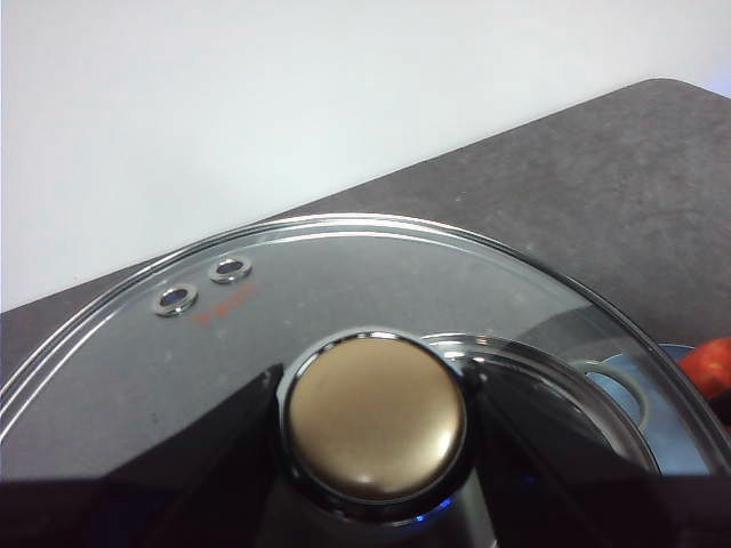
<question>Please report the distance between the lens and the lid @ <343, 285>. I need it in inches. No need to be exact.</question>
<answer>About 7 in</answer>
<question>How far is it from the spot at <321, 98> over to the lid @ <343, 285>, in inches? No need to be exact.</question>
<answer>About 25 in</answer>
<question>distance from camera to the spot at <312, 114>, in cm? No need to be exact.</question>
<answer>About 76 cm</answer>
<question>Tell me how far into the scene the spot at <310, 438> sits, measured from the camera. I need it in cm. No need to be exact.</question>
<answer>About 10 cm</answer>
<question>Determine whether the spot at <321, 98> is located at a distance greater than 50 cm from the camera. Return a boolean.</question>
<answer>True</answer>
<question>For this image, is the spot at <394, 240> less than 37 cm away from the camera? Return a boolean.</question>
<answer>True</answer>
